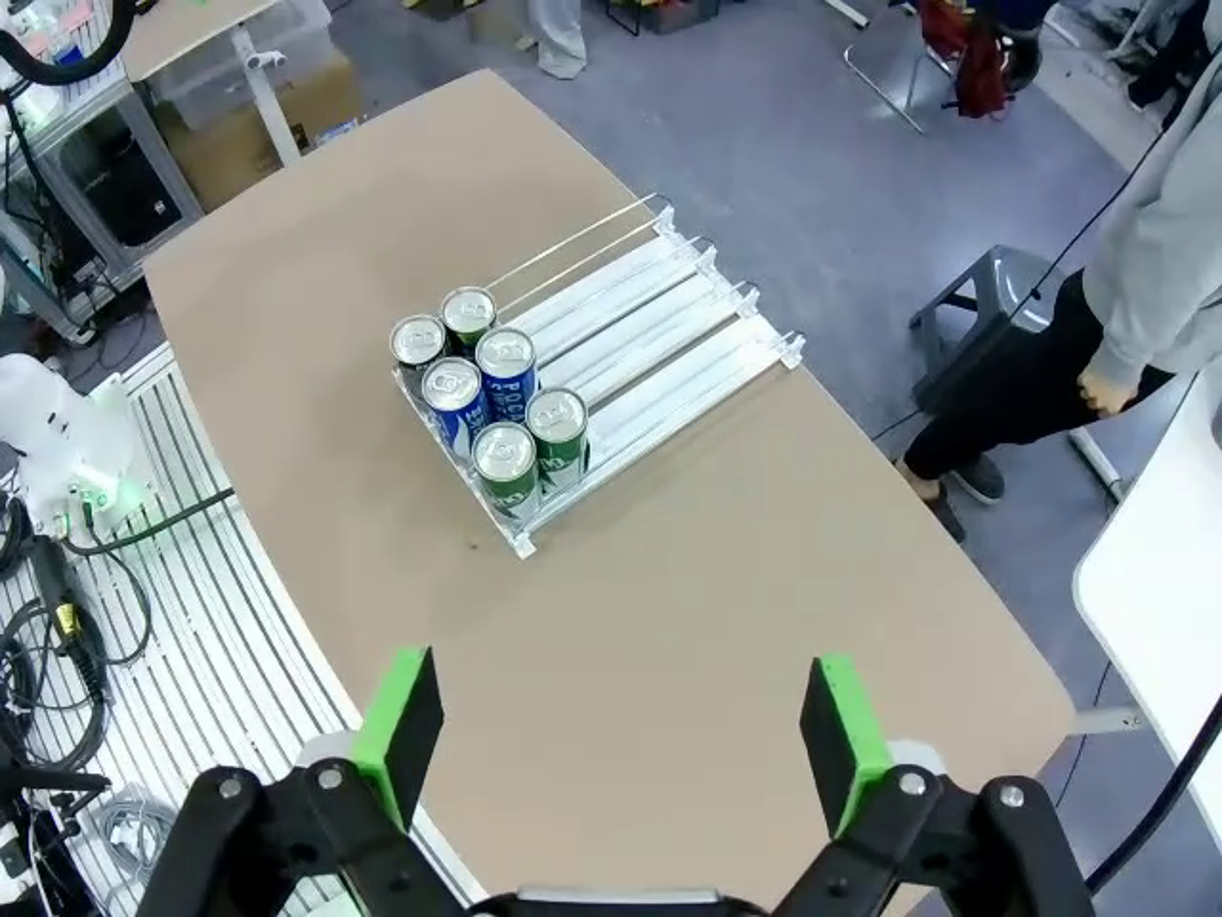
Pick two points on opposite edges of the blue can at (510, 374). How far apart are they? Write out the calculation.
Physical size ≈ 4.6 cm
Opposite edges: (483, 380), (536, 369)
Size in the image = sqrt((536 - 483)^2 + (380 - 369)^2) = 54 px
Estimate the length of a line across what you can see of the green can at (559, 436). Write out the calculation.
Physical size ≈ 4.2 cm
Opposite edges: (535, 443), (585, 430)
Size in the image = sqrt((585 - 535)^2 + (443 - 430)^2) = 52 px
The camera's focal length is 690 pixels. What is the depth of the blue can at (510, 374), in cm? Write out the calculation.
Depth = focal length * physical size / size in the image = 690 * 4.6 / 54 = 58.8 cm
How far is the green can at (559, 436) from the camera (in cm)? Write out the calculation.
Depth = focal length * physical size / size in the image = 690 * 4.2 / 52 = 55.7 cm
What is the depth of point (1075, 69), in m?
2.503
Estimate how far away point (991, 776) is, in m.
0.598
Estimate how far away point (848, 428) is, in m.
0.726
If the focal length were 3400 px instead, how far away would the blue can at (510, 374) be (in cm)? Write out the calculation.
Depth = focal length * physical size / size in the image = 3400 * 4.6 / 54 = 289.6 cm
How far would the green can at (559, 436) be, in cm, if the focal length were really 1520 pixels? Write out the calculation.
Depth = focal length * physical size / size in the image = 1520 * 4.2 / 52 = 122.8 cm
